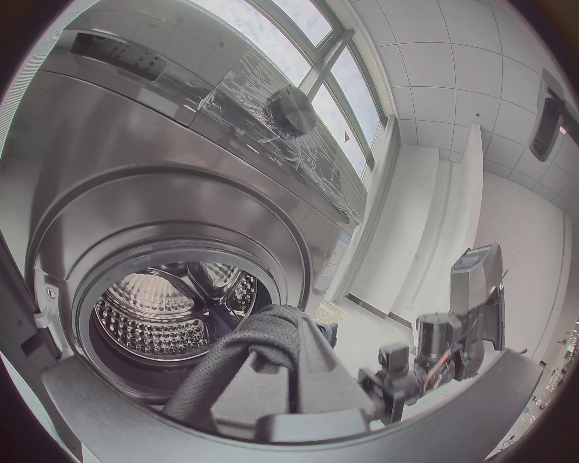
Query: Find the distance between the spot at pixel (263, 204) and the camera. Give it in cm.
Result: The camera is 18.3 cm from the spot at pixel (263, 204).
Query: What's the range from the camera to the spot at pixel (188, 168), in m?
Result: Roughly 0.115 m.
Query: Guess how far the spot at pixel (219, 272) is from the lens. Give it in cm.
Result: That's 50.2 cm.
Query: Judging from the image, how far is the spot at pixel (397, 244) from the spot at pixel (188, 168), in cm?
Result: The distance is about 244.5 cm.
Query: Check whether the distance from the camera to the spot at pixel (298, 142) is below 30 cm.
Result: yes
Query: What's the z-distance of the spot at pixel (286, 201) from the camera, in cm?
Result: Looks like 19.7 cm.
